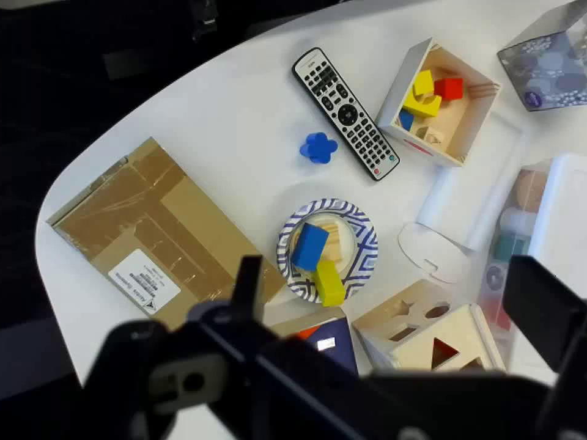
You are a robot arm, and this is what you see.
* **line length the surface at x=578, y=144 to the surface at x=437, y=121:** 27 cm
* **line length the surface at x=482, y=250 to the surface at x=278, y=218:** 35 cm
* **line length the surface at x=258, y=339 to the surface at x=282, y=205:** 55 cm
* **sensor-to-surface at x=437, y=121 distance:** 67 cm
* **distance camera to the surface at x=282, y=205:** 65 cm
* **depth to the surface at x=578, y=144:** 75 cm
* **depth to the surface at x=299, y=223:** 64 cm
